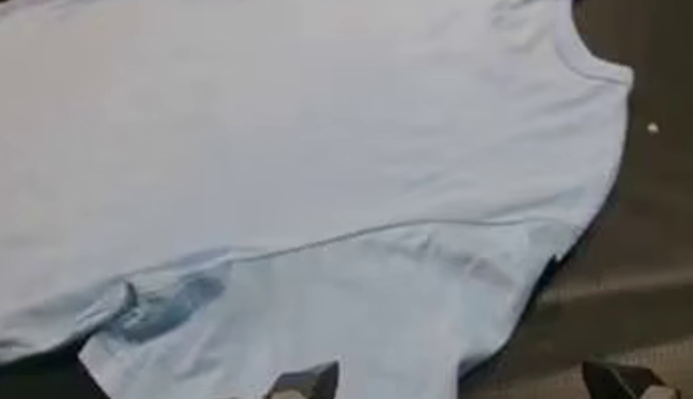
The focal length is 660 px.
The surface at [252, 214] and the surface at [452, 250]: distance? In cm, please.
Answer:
Around 11.4 cm
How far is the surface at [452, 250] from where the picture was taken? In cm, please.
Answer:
Around 29.9 cm
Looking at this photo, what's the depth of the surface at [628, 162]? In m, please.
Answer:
Around 0.332 m
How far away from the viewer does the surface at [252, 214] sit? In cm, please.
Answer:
Around 35.6 cm
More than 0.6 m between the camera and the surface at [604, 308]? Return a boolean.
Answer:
False
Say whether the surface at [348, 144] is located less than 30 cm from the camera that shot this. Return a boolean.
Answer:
False
